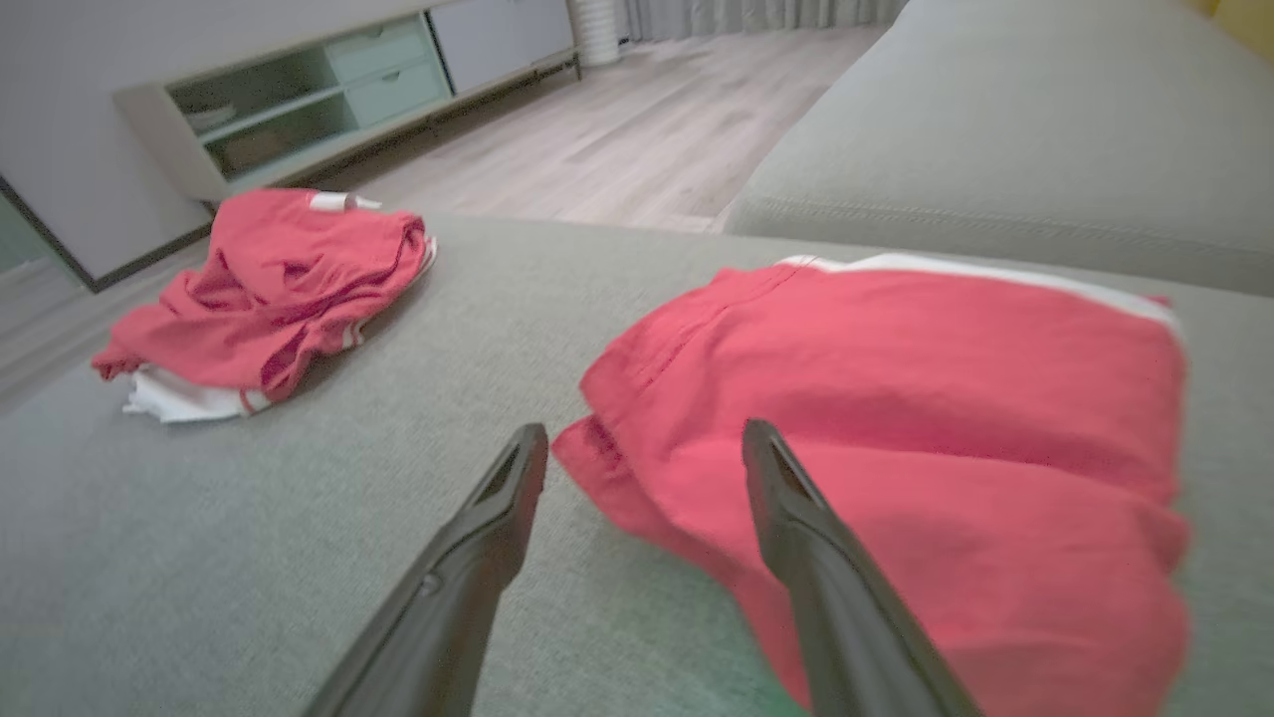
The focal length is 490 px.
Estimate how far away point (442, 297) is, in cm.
33.1
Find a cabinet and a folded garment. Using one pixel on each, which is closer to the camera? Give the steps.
Cabinet: at (329, 90), depth ≈ 169.1 cm
Folded garment: at (895, 398), depth ≈ 14.1 cm
Compare the depths: 14.1 < 169.1
Closer: folded garment
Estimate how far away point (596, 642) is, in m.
0.152
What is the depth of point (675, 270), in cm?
31.6
